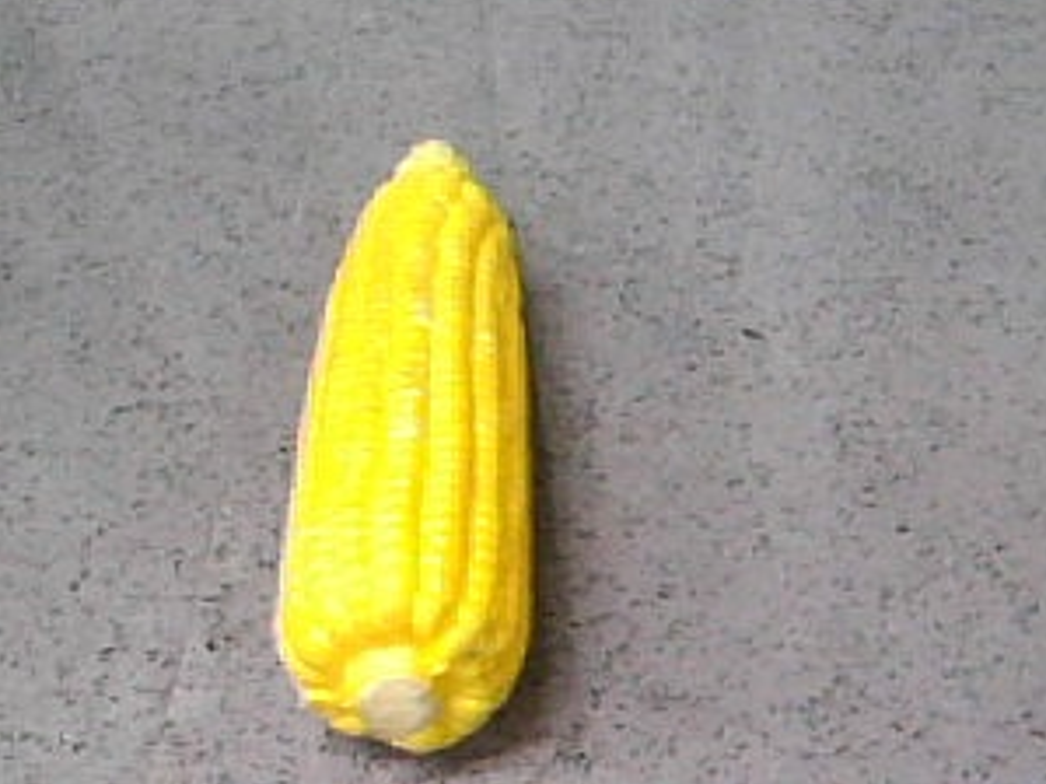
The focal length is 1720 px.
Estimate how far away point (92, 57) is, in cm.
53.4
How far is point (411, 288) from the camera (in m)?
0.373
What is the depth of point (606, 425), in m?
0.410
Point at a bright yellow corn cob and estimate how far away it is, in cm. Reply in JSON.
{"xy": [407, 586], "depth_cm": 31.5}
